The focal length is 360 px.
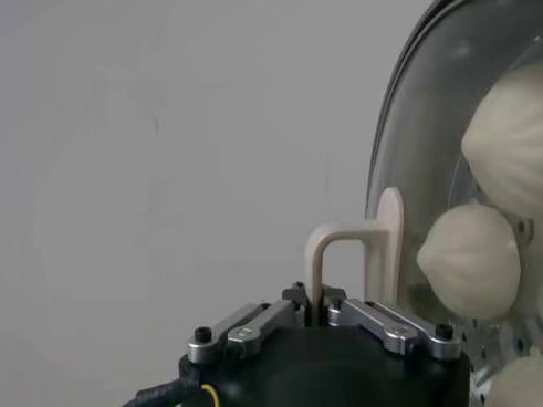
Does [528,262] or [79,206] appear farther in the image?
[79,206]

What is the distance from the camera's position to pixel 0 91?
1.612ft

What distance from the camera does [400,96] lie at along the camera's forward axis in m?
0.253

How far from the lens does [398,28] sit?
0.461 metres

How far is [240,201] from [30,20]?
1.176ft

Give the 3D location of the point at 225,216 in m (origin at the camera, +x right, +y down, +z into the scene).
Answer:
(-0.060, 0.017, 0.482)

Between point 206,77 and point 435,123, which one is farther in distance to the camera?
point 206,77

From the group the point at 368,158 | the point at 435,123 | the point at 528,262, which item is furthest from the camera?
the point at 368,158

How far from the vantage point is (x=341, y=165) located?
47.5cm

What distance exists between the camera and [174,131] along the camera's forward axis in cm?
48.3

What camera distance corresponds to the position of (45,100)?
1.606 feet

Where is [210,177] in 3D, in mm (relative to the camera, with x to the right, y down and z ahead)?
(-79, -34, 482)

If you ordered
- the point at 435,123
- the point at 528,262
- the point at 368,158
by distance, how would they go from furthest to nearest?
the point at 368,158
the point at 435,123
the point at 528,262

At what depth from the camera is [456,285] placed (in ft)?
0.743

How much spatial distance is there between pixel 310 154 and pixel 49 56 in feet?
1.189

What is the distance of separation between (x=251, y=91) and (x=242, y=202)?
0.146m

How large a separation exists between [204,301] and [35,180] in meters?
0.271

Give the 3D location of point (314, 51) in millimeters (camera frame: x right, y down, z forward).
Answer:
(57, -199, 474)

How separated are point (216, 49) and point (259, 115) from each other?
102 millimetres

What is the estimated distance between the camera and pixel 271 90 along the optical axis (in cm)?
47.7

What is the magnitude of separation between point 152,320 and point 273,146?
0.916 ft

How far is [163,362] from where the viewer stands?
19.15 inches
